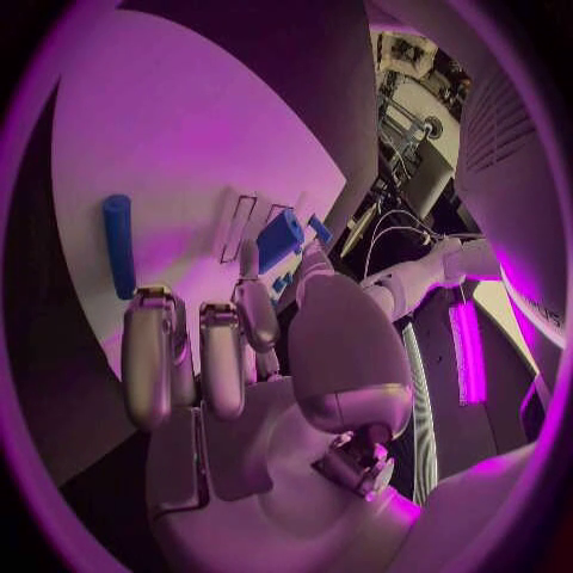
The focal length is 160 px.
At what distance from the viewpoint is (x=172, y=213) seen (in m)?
0.084

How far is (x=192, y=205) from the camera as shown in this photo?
94 millimetres

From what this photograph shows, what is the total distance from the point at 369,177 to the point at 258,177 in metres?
0.493

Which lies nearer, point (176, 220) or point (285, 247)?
point (176, 220)

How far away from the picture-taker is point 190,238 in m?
0.108

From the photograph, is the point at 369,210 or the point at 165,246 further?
the point at 369,210

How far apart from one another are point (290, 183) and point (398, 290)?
336 millimetres

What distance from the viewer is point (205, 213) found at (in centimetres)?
10.6

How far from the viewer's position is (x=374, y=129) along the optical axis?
0.232 metres

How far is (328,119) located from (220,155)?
131mm

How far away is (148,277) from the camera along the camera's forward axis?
0.093 metres

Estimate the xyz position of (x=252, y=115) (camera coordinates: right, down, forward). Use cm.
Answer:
(-2.0, -9.1, 8.3)

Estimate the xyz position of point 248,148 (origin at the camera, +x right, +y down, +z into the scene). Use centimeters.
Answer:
(-2.4, -8.0, 9.9)

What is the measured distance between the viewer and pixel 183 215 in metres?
0.092

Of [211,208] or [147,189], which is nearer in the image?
[147,189]

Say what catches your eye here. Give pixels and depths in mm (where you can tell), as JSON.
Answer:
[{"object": "blue block", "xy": [277, 239], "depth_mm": 143}, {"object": "blue cylinder", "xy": [117, 245]}]

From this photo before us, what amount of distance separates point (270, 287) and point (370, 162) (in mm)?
390

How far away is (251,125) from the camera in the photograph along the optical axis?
3.44 inches
